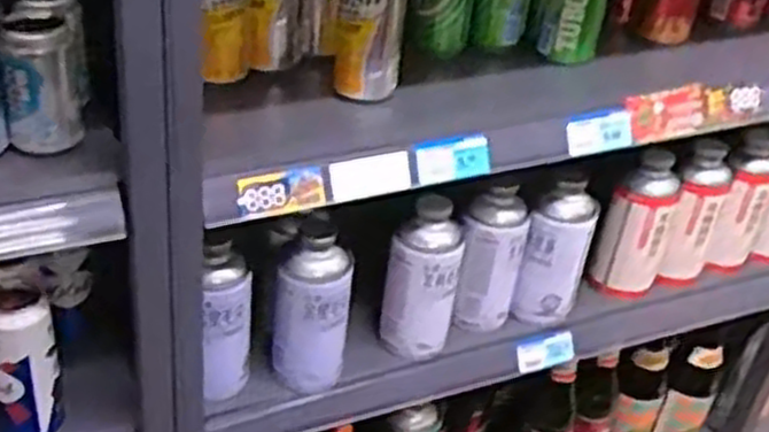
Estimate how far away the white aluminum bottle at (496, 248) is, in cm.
102.4
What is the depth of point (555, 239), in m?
1.001
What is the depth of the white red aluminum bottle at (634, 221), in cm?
108.2
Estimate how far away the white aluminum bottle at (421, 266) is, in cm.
98.1
